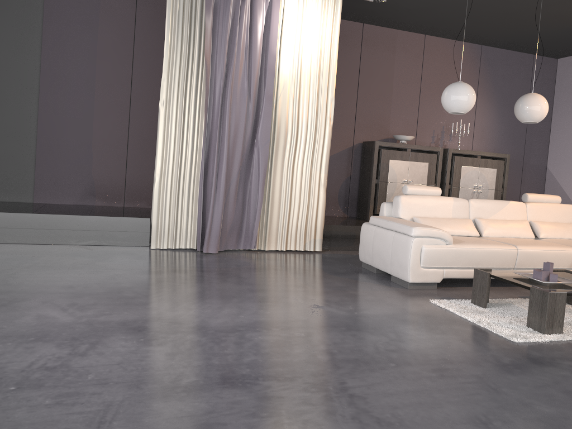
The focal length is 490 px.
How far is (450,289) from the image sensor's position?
426 centimetres

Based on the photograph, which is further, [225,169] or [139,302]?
[225,169]

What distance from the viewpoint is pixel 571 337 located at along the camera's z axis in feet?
10.3

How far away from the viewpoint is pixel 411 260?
410 cm

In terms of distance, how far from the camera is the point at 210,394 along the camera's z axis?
201cm

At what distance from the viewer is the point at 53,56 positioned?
5678 mm

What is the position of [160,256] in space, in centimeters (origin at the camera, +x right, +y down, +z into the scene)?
(-119, 63, 470)

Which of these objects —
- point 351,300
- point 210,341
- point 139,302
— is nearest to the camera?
point 210,341

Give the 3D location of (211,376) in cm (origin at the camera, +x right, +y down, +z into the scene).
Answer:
(-33, 82, 218)

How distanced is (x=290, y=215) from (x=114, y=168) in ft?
7.35

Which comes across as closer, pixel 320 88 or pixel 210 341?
pixel 210 341

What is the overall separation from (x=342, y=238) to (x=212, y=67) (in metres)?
2.46

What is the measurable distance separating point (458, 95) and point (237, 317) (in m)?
2.85

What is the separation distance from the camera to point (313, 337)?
2791 mm

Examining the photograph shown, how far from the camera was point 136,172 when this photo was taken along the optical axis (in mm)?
6048

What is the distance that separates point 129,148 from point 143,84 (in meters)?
0.80

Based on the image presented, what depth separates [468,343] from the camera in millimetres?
2882

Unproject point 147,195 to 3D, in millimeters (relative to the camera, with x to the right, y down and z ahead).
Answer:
(-1714, 64, 6108)

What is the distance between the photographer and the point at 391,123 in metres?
7.10

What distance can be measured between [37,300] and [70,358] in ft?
3.25

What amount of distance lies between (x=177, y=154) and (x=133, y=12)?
208cm

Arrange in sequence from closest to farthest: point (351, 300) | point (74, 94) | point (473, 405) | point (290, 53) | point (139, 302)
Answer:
1. point (473, 405)
2. point (139, 302)
3. point (351, 300)
4. point (290, 53)
5. point (74, 94)
